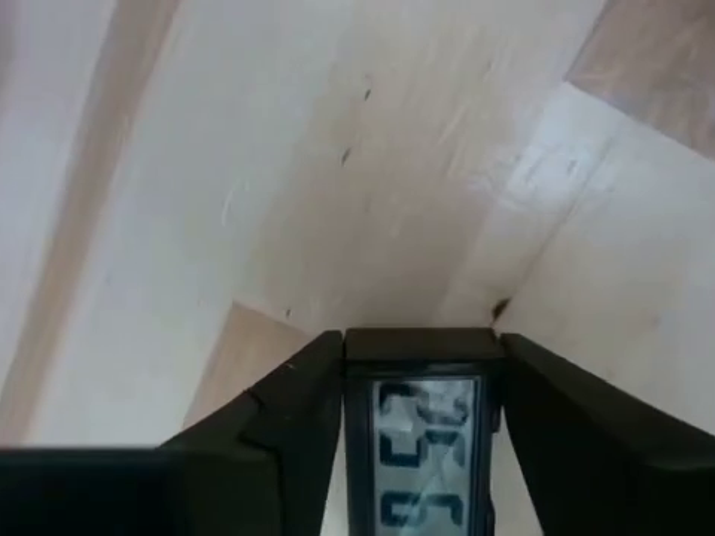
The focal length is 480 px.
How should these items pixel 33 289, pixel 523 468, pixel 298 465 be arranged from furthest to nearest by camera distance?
pixel 33 289
pixel 523 468
pixel 298 465

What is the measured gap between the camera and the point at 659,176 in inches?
3.94

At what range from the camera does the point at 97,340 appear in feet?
0.38

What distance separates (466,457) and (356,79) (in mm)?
80

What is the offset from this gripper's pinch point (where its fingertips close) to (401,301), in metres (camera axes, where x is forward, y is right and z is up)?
(0.002, -0.005, 0.011)

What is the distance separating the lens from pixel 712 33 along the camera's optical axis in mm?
92

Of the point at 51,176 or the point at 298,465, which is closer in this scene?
the point at 298,465

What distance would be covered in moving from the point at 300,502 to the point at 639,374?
0.286ft

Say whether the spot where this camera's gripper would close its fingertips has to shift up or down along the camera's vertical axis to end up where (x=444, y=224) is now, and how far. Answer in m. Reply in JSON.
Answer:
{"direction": "up", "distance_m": 0.029}

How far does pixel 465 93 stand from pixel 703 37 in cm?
4.8

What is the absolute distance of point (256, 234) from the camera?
0.11 meters

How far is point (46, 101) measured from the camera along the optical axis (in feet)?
0.34

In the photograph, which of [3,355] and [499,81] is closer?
[499,81]

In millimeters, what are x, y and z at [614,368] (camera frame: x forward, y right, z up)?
(112, 61, -24)

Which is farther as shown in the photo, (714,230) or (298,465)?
(714,230)

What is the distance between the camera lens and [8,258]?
0.368ft

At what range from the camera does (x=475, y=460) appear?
96 mm

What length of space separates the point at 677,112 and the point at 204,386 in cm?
12.2

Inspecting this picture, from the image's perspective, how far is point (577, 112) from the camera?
98 millimetres

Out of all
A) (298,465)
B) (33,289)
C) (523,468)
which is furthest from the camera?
(33,289)

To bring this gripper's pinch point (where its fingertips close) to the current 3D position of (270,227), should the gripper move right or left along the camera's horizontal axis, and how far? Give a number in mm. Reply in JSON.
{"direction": "left", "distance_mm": 34}

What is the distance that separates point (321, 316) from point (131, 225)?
0.05 metres

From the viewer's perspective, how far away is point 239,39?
0.10m

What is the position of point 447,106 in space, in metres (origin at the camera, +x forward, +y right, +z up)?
(0.099, 0.019, 0.033)

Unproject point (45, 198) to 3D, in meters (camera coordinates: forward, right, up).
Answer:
(0.108, -0.068, 0.015)

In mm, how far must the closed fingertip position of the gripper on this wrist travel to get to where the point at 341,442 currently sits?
29

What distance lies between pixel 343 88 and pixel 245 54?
21 millimetres
